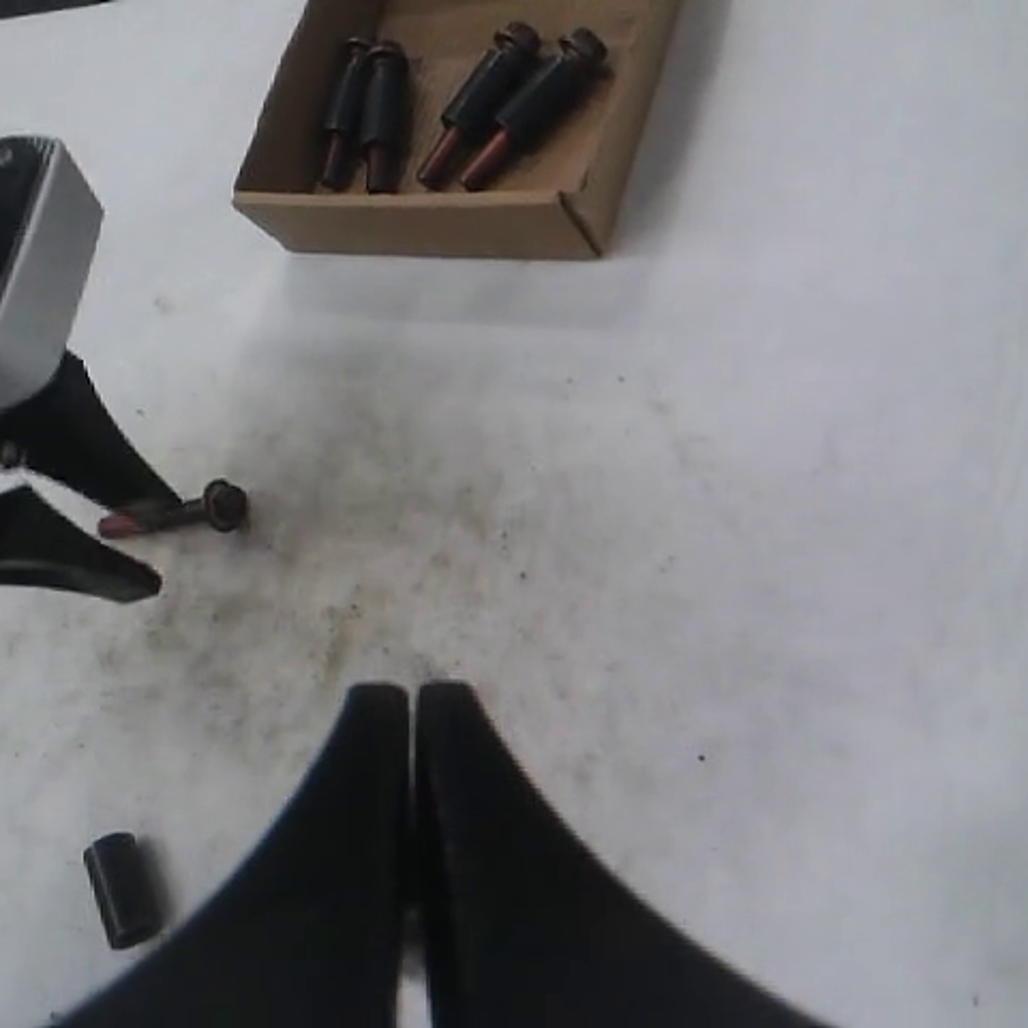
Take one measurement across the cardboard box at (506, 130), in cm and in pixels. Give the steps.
Physical size ≈ 16.2 cm
Endpoints: (255, 130), (643, 130)
Size in pixels = 643 - 255 = 388 px
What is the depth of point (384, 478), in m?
0.39
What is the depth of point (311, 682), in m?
0.37
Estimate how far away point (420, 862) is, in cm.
10.2
